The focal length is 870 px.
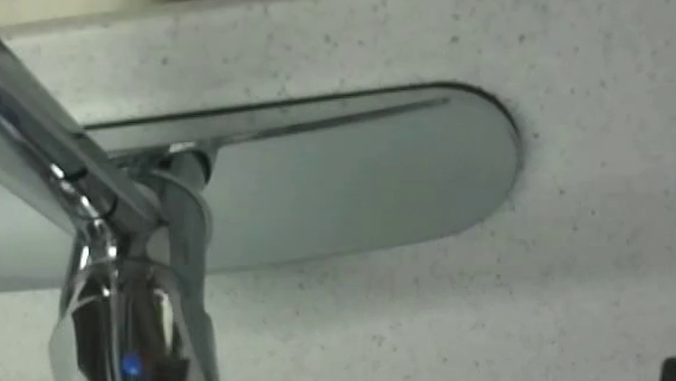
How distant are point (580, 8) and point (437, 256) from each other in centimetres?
10.5

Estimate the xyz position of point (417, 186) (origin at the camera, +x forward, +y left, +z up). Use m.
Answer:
(0.305, -0.027, 0.001)

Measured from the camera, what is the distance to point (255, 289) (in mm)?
339

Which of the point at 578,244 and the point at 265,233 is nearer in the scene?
the point at 265,233

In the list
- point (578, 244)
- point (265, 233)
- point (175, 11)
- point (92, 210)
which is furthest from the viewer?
point (578, 244)

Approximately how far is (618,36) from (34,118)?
188 millimetres

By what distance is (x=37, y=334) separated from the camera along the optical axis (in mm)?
343

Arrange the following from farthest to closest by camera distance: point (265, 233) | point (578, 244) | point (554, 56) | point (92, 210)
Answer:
point (578, 244), point (265, 233), point (554, 56), point (92, 210)

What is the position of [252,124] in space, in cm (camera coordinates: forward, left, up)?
(28.8, 2.9, 2.1)

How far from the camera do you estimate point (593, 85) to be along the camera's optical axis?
0.979 feet

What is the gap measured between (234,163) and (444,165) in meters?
0.07

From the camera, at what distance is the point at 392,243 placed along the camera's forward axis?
320 millimetres

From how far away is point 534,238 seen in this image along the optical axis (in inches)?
13.28

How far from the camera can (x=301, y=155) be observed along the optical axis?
291 millimetres

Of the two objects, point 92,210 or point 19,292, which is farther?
point 19,292

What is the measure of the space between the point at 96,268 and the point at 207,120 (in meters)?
0.07

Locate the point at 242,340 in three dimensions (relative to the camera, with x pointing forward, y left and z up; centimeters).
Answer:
(35.6, 4.0, -6.2)

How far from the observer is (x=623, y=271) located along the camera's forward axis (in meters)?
0.35

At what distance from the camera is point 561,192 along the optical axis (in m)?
0.33

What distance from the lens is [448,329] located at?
363mm

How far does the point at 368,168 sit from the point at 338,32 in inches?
1.86

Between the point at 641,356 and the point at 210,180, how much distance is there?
20.9 centimetres

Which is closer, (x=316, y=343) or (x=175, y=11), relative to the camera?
(x=175, y=11)
